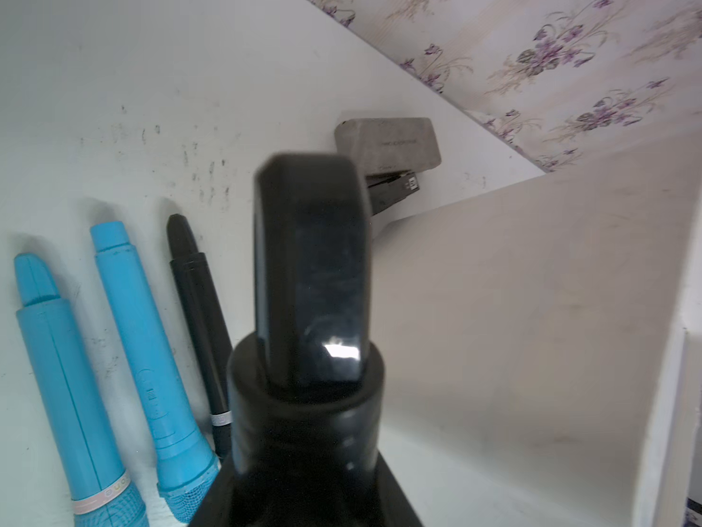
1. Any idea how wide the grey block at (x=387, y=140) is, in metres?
About 0.07 metres.
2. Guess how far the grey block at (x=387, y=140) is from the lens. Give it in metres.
About 0.41 metres.
